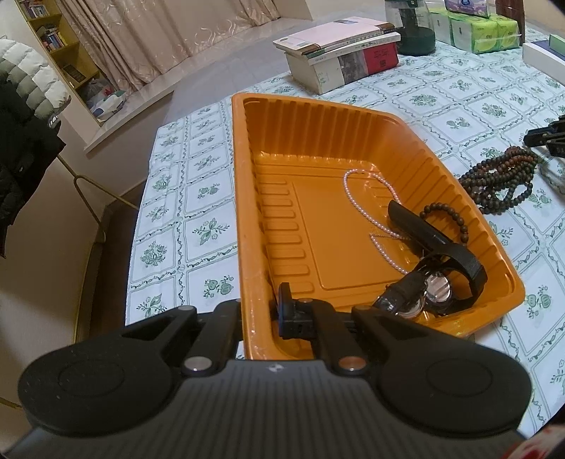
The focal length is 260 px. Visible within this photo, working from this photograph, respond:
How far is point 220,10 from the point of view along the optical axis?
138.8 centimetres

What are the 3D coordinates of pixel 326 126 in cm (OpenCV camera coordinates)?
(5.6, -10.8, 27.4)

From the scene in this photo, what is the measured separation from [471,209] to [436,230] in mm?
38

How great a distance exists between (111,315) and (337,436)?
1.297 m

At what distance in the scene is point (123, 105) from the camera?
142.0cm

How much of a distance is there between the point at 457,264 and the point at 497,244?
0.044 metres

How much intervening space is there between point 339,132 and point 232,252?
0.186 meters

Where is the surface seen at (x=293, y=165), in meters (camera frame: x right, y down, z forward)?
(0.018, -0.062, 0.276)

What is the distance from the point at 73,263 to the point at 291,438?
4.719 feet

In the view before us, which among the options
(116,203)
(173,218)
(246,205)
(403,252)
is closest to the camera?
(246,205)

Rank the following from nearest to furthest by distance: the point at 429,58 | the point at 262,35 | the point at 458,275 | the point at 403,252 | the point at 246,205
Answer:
the point at 246,205
the point at 458,275
the point at 403,252
the point at 429,58
the point at 262,35

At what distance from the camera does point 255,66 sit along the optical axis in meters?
0.735

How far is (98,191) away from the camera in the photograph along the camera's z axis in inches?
52.90

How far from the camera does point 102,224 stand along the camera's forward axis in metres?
1.350

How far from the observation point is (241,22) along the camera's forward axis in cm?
149.7

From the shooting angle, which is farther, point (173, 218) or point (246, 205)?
point (173, 218)

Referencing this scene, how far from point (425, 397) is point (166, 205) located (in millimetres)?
428

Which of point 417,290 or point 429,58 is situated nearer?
point 417,290

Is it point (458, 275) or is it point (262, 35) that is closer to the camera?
point (458, 275)

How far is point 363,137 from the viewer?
0.286 metres

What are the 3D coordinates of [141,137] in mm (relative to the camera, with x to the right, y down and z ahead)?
(-734, -475, 1250)

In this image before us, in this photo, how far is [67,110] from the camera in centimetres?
104.3

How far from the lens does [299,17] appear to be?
3.794 ft
